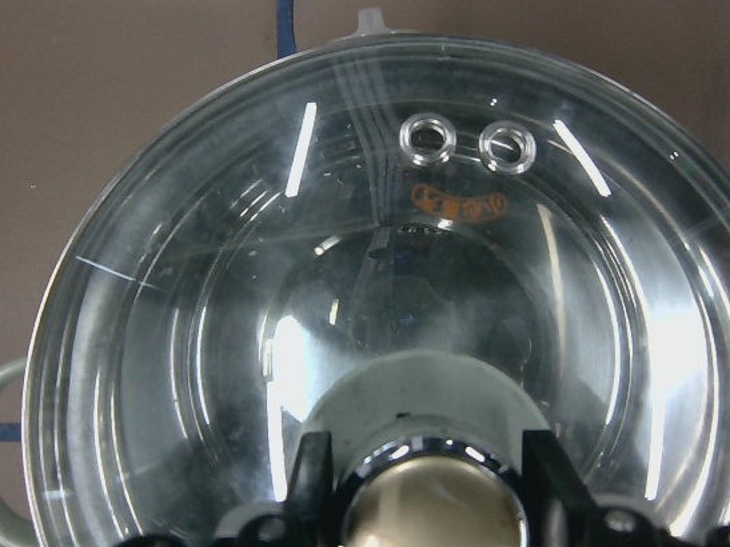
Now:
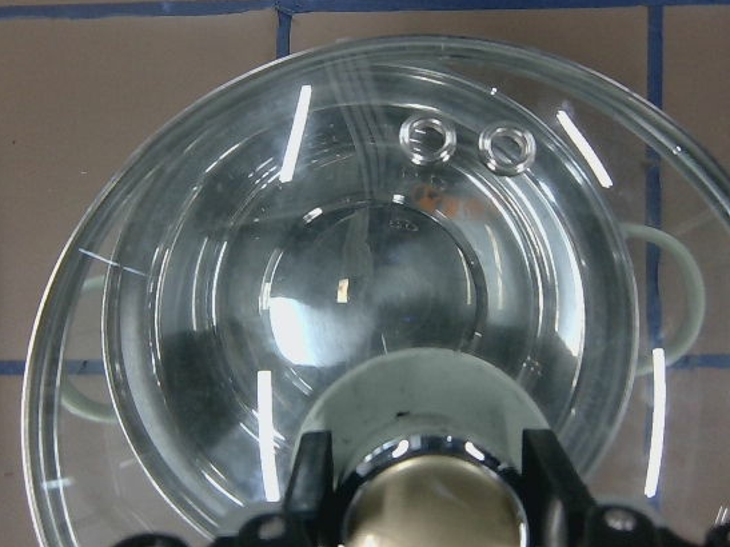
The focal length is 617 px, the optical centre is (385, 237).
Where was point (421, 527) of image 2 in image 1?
moved
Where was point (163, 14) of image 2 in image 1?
out of view
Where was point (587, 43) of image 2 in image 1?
[675, 14]
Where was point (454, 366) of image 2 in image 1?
moved
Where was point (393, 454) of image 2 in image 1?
moved
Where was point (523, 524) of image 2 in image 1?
moved
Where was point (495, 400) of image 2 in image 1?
moved
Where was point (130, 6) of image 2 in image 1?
out of view
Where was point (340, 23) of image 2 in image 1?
out of view
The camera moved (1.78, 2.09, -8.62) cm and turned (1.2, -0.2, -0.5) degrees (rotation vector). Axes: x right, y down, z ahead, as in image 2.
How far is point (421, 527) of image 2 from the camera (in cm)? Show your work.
Match in image 1: it moved, so can't triangulate
Estimated depth ≈ 13.5 cm
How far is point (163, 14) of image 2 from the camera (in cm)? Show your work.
Match in image 1: out of view, so can't triangulate
Estimated depth ≈ 40.5 cm
